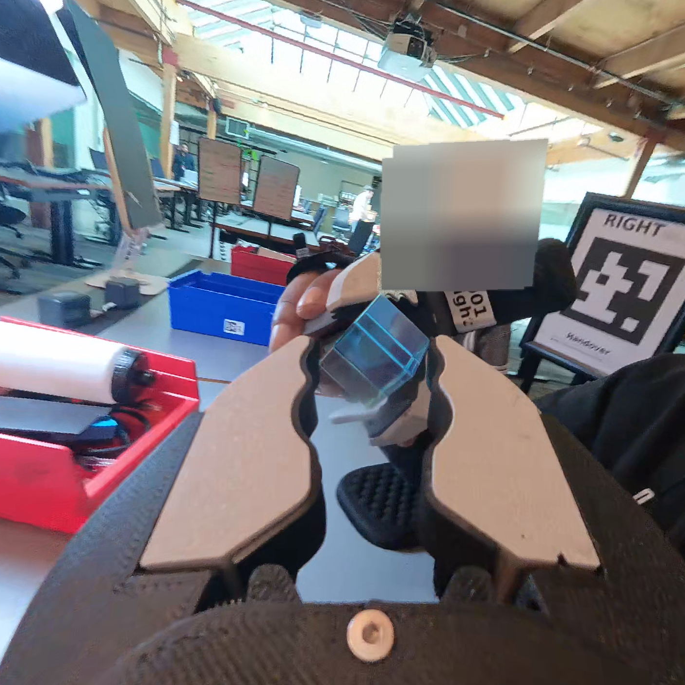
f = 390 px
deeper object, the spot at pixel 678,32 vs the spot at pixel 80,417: spot at pixel 678,32
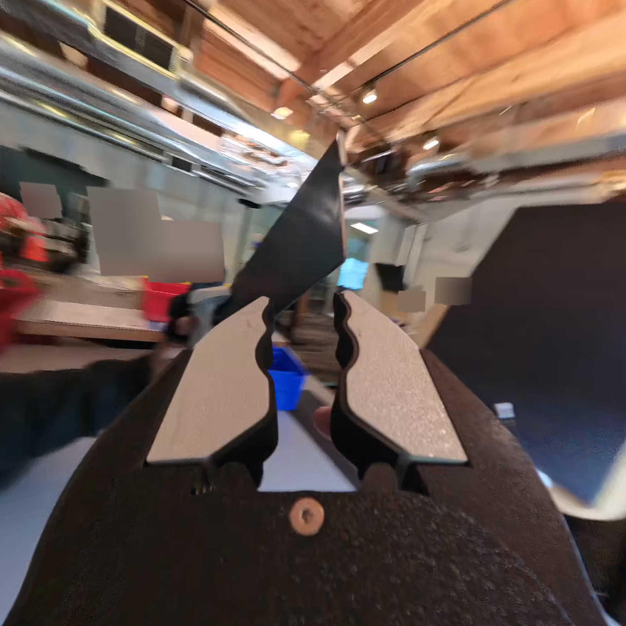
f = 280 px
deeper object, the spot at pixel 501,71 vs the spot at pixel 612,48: spot at pixel 501,71
